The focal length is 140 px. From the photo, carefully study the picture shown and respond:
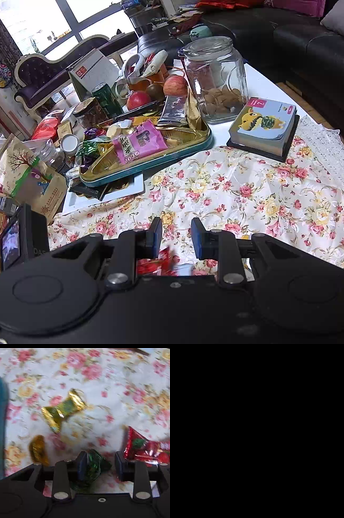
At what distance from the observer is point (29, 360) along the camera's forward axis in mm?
174

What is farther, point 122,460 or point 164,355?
point 164,355

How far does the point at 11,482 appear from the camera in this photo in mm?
70

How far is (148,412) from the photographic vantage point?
0.18 metres

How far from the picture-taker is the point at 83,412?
17.8 centimetres

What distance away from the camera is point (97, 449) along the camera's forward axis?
0.18 meters

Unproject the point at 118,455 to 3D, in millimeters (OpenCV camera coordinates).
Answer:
(31, 22, 128)

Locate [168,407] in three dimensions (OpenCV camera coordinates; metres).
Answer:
(0.128, -0.038, 0.185)

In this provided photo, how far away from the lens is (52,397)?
0.575ft

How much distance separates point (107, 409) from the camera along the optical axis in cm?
18.0

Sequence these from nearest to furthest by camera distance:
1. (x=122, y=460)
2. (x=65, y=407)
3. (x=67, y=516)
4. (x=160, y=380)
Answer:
(x=67, y=516) < (x=122, y=460) < (x=65, y=407) < (x=160, y=380)

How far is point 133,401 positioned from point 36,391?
135 millimetres

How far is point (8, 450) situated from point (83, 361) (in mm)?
160

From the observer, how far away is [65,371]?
179mm

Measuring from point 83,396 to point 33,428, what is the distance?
0.254 feet

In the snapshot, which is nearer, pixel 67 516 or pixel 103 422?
pixel 67 516

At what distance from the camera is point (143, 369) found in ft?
0.60

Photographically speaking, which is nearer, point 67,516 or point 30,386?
point 67,516

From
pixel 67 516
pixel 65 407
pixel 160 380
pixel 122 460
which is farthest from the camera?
pixel 160 380

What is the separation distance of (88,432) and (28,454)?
83 millimetres

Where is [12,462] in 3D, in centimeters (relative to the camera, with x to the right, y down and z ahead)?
(-9.9, 4.1, 16.7)

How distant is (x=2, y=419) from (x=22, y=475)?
107mm

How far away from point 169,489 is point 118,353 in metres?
0.20
